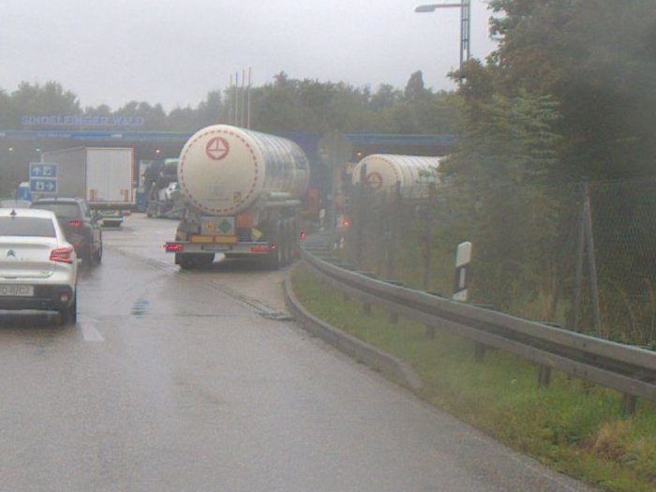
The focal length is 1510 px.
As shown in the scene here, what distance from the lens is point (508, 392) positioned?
13.1 m

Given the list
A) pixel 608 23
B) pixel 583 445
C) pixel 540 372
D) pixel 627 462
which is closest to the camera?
pixel 627 462

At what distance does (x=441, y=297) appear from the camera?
17177mm

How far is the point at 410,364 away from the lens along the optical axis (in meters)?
15.1

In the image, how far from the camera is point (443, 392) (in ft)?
45.7

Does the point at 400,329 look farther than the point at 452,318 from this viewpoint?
Yes

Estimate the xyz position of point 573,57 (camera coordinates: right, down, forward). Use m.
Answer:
(3.82, -2.84, 24.52)

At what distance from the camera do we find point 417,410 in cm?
1257

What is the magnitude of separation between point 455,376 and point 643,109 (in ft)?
41.5

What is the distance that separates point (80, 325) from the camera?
19.1 metres

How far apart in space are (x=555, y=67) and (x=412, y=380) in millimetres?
11016

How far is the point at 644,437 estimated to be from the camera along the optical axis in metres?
10.5

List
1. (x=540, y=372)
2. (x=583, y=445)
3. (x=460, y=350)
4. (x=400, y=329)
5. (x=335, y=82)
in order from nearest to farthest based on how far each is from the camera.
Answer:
1. (x=583, y=445)
2. (x=540, y=372)
3. (x=460, y=350)
4. (x=400, y=329)
5. (x=335, y=82)

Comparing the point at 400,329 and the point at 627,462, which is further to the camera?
the point at 400,329

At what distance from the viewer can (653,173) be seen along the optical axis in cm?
2598

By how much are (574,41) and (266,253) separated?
41.0 feet

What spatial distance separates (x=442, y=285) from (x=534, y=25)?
1073 cm

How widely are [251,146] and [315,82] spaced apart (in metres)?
2.05

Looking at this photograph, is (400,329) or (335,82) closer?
(400,329)

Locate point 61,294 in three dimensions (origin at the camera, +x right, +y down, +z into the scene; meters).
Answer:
(-3.39, 0.60, 19.07)

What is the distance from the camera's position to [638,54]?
24.7 meters

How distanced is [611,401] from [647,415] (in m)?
0.77

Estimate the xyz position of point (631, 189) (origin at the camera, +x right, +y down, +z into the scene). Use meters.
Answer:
(5.13, -0.92, 26.81)
